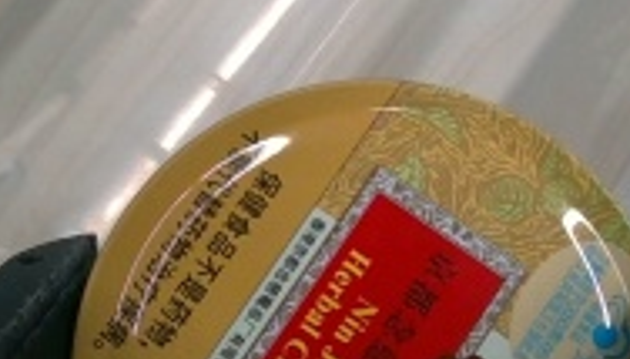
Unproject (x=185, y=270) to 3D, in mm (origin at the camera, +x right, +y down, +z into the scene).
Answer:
(-14, 10, 79)

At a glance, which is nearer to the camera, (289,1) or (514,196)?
(514,196)

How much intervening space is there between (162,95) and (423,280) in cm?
15.6

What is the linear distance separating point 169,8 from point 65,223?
0.237 ft

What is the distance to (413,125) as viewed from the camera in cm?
8.2

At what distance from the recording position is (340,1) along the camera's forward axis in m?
0.227

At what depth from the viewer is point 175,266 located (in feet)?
0.259

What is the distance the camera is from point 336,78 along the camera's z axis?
221mm

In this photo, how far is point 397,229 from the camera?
0.262 feet

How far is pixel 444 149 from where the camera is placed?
0.082m

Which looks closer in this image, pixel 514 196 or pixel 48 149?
pixel 514 196

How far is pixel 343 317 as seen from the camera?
3.08 inches

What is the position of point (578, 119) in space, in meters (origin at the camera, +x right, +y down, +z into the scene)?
(0.078, -0.018, 0.221)

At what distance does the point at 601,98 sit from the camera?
0.730 ft

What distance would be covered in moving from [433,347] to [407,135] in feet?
0.077

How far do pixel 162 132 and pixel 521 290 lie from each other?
15.5cm

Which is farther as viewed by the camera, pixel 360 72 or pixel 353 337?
pixel 360 72

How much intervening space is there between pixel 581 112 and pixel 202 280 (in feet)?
0.566

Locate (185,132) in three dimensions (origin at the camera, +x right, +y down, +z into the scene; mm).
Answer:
(-38, -14, 217)

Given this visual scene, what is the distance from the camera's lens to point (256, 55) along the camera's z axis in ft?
0.730
